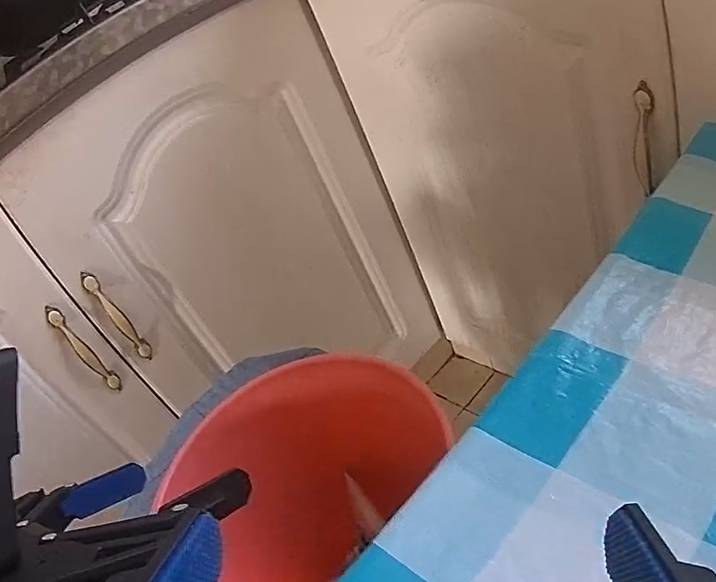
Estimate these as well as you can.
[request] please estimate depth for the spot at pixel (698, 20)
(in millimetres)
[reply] The spot at pixel (698, 20) appears at a camera distance of 301 mm.
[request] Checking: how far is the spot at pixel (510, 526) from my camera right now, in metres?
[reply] The camera is separated from the spot at pixel (510, 526) by 0.159 m.
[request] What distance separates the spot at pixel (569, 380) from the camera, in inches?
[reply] The depth of the spot at pixel (569, 380) is 7.7 in.
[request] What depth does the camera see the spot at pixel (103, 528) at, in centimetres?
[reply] The estimated depth of the spot at pixel (103, 528) from the camera is 18.2 cm.
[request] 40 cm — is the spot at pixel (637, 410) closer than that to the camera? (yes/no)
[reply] yes
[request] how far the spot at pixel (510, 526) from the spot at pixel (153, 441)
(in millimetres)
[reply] The direct distance between the spot at pixel (510, 526) and the spot at pixel (153, 441) works out to 567 mm.
